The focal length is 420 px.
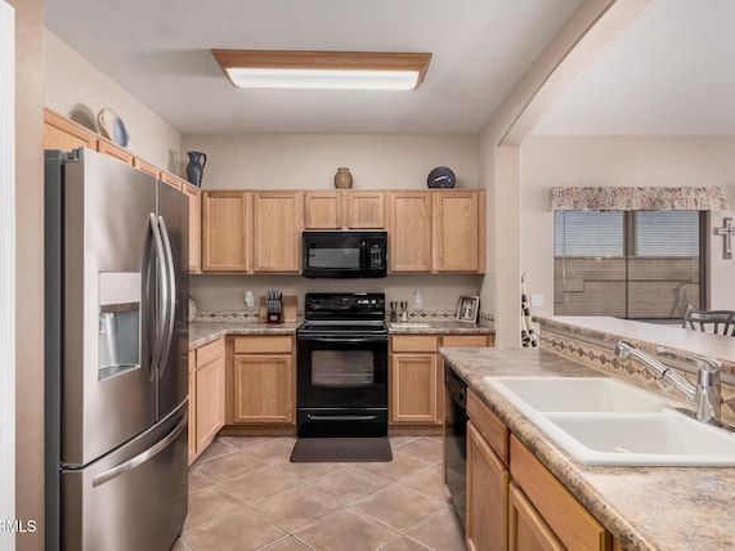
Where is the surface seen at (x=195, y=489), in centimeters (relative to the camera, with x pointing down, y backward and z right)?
(136, -263, -110)

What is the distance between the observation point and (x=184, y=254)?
7.01ft

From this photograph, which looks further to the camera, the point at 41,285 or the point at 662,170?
the point at 662,170

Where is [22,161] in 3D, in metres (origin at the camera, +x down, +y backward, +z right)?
(-0.35, -1.26, -1.07)

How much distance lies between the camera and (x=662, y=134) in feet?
14.2

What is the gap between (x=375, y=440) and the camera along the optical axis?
3.45m

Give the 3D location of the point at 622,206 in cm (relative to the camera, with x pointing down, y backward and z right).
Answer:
(-70, -428, 257)

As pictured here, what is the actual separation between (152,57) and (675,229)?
5.04 m

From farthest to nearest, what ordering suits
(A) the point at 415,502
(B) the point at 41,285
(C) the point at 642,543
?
(A) the point at 415,502 → (B) the point at 41,285 → (C) the point at 642,543

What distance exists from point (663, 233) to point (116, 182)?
197 inches

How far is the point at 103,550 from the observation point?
4.84 feet

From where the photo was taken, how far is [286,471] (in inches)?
114

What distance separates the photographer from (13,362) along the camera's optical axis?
1203mm

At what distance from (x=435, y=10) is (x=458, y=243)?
6.89ft

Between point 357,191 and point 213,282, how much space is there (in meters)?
1.72

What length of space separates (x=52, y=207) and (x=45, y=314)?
1.18 feet

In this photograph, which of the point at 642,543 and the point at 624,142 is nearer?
the point at 642,543

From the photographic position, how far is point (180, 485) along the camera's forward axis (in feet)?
6.84

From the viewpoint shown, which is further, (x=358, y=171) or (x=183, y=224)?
(x=358, y=171)

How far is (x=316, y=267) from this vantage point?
381cm

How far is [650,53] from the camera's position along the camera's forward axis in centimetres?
272

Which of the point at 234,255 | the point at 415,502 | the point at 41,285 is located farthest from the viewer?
the point at 234,255

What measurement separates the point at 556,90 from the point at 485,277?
173 cm
